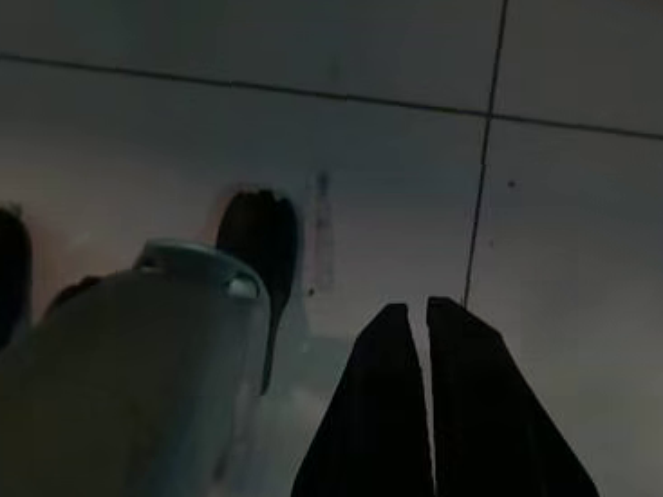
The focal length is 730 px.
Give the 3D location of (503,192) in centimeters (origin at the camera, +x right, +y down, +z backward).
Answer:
(15.3, -5.0, -64.3)

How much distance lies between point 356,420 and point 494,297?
0.587 metres

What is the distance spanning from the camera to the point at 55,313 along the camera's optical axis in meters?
0.220

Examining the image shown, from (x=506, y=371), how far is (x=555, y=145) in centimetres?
59.4

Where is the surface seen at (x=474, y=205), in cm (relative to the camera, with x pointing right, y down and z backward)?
(12.7, -3.9, -64.4)

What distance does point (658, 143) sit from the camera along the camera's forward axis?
0.642 m

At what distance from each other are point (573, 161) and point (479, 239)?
0.108 meters

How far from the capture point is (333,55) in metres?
0.641

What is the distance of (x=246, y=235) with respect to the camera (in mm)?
630

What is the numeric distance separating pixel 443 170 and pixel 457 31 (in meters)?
0.123

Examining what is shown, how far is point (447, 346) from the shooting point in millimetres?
86

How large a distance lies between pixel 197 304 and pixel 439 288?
0.422 metres

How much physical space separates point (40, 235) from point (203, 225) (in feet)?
0.484

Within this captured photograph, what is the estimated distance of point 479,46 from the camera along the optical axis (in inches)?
25.08

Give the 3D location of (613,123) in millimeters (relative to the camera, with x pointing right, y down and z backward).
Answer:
(250, -111, -638)

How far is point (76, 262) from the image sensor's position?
659 millimetres

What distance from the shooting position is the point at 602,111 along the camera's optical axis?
638 mm

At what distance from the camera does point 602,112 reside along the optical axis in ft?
2.093
